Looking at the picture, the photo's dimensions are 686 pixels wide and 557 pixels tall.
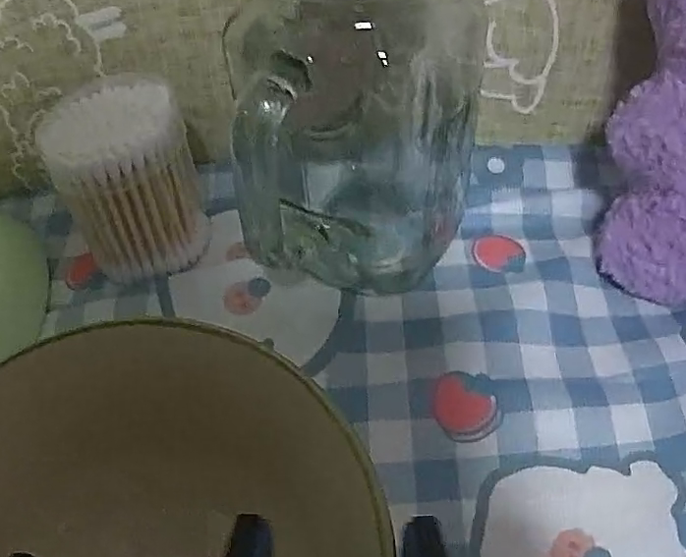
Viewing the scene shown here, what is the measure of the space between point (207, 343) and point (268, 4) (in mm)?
97

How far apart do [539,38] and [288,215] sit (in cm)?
14.4

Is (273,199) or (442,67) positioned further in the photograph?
(273,199)

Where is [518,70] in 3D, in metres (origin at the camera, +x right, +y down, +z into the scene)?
(0.081, -0.100, 0.265)

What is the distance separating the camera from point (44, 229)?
0.28m

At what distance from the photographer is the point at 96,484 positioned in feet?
0.48

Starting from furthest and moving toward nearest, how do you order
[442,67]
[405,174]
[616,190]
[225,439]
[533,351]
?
[616,190], [533,351], [405,174], [442,67], [225,439]

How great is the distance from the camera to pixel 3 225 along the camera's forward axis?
0.851 ft

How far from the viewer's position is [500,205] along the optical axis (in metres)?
0.27

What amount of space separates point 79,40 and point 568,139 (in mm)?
239

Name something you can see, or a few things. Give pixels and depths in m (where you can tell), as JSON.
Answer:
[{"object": "bowl", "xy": [103, 456], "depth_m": 0.147}, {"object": "lidded glass jar", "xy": [359, 102]}]

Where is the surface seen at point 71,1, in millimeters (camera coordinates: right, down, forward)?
(-116, -127, 228)

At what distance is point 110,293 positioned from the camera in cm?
24.4

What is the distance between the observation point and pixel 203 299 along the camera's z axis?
24.0 centimetres

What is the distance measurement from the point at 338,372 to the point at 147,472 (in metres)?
0.09

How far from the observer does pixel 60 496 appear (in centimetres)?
14.3

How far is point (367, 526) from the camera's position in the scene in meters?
0.11

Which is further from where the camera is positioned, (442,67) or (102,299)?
(102,299)
